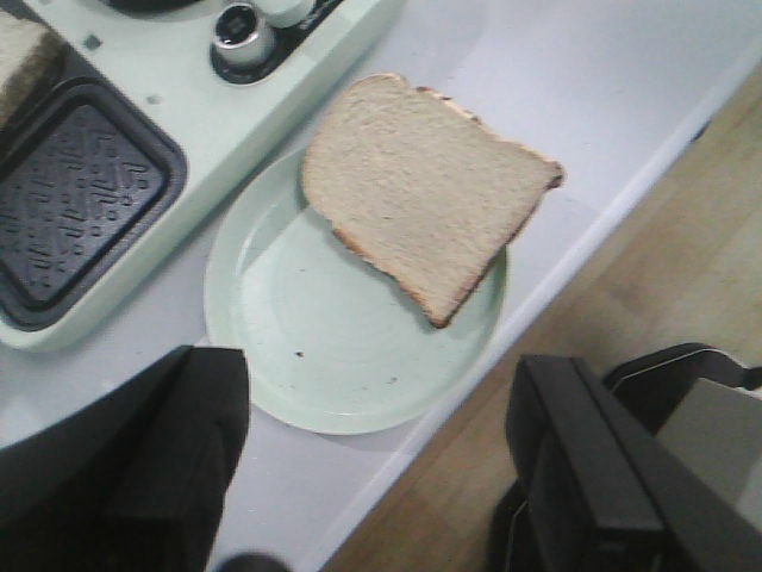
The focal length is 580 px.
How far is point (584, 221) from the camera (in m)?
0.353
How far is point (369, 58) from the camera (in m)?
0.414
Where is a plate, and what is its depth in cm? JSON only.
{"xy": [348, 358], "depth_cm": 34.9}
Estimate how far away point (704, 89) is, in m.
0.359
